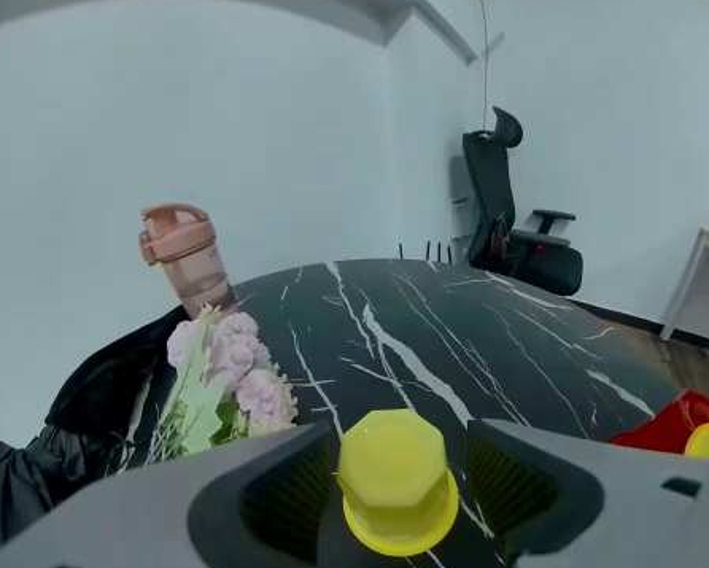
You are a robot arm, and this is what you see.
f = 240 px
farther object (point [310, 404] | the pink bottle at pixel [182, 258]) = the pink bottle at pixel [182, 258]
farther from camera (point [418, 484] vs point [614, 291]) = point [614, 291]
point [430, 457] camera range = 0.09 metres
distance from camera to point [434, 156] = 0.92 metres
